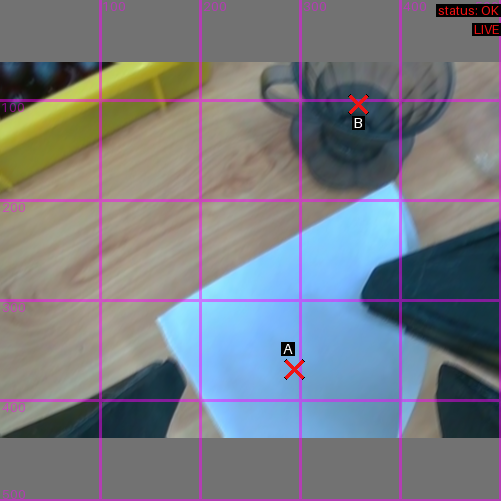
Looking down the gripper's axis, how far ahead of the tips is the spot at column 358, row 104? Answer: 267 mm.
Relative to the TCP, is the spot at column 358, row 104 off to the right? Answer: Yes.
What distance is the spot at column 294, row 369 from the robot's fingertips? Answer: 5 mm.
